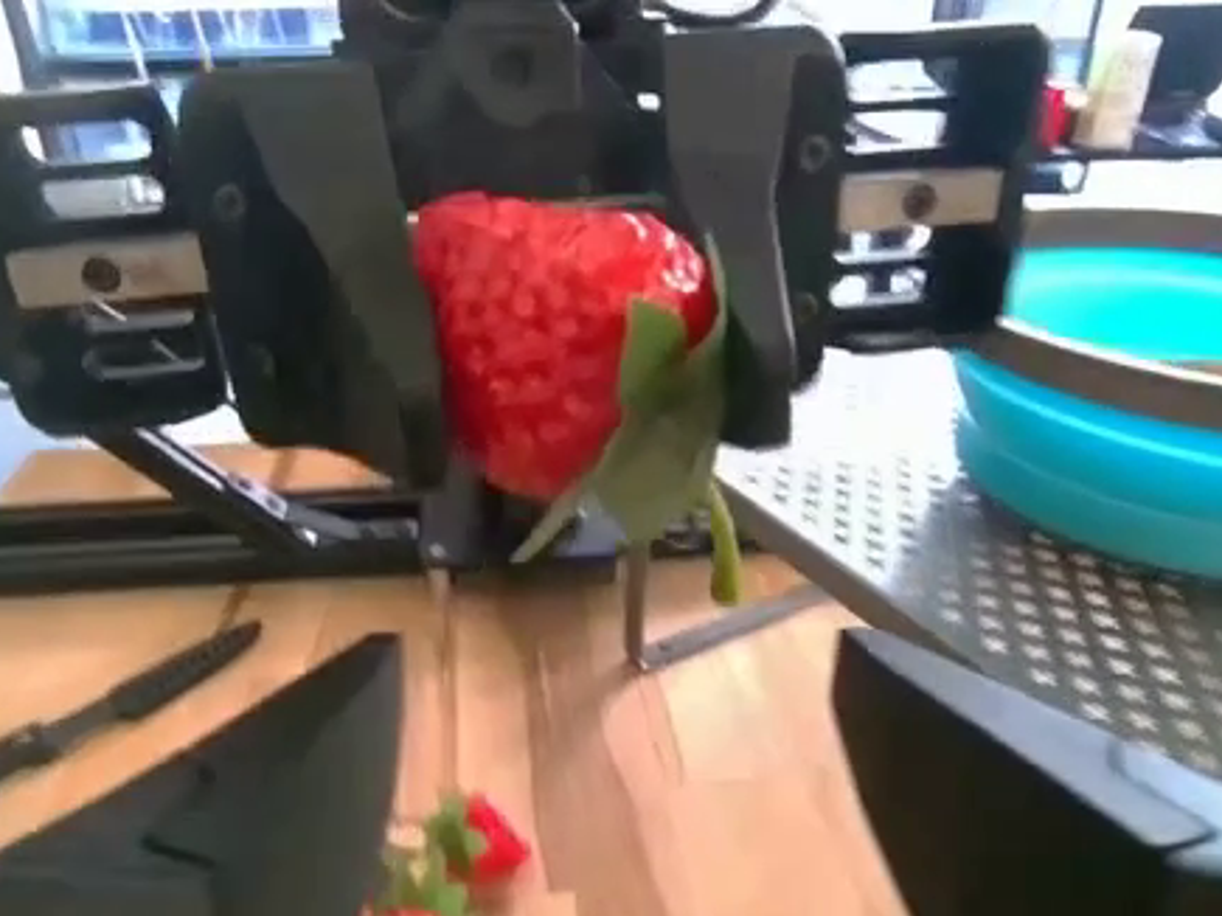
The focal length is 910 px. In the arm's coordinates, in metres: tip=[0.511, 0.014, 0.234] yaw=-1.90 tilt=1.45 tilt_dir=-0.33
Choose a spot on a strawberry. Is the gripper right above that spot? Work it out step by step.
Strawberry: at (557, 304)
Spot straight below the gripper: (636, 658)
Offset right in the image ≈ -0.008 m
Offset up in the image ≈ 0.002 m
Image right, in the arm's axes = (cos(yaw), sin(yaw)) = (cos(-1.90), sin(-1.90)) = (-0.323, -0.946)
Image up, in the arm's axes = (-sin(yaw), cos(yaw)) = (0.946, -0.323)
Move = offset right × image right + offset up × image up = -0.008 × (-0.323, -0.946) + 0.002 × (0.946, -0.323) = (0.004, 0.007) m
Target = tip + move = (0.511, 0.014) + (0.004, 0.007) = (0.515, 0.021) m
Length of the move = √(0.004² + 0.007²) = 0.008 m
Lined up (within 0.02 m)? 0.008 < 0.02, so yes
